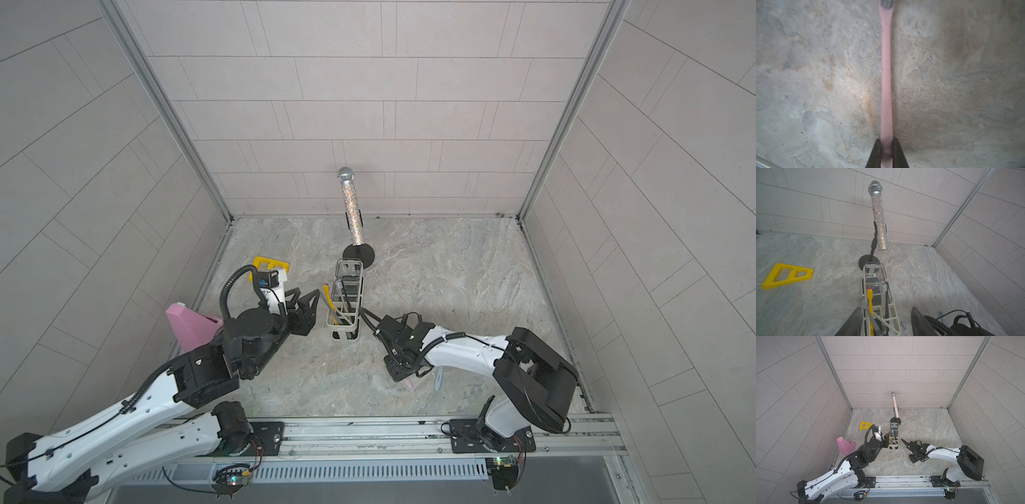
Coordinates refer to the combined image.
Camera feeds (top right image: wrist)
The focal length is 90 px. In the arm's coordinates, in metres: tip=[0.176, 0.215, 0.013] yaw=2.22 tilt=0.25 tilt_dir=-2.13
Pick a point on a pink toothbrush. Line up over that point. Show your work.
Pink toothbrush: pixel (886, 72)
Spot straight below the gripper: (886, 142)
Error right in the image: about 0.000 m
Error up in the image: about 0.066 m
Image right, in the arm's axes = (cos(yaw), sin(yaw)) = (cos(2.22), sin(2.22)) = (-0.605, 0.797)
Image up, in the arm's axes = (-sin(yaw), cos(yaw)) = (-0.797, -0.605)
Move = error right * image right + error up * image up = 0.000 * (-0.605, 0.797) + 0.066 * (-0.797, -0.605) = (-0.053, -0.040) m
Target = tip + move = (0.176, 0.215) + (-0.053, -0.040) = (0.123, 0.175) m
Length of the move = sqrt((-0.053)^2 + (-0.040)^2) = 0.066 m
Lined up before moving (within 0.02 m)? 0.066 >= 0.02, so no
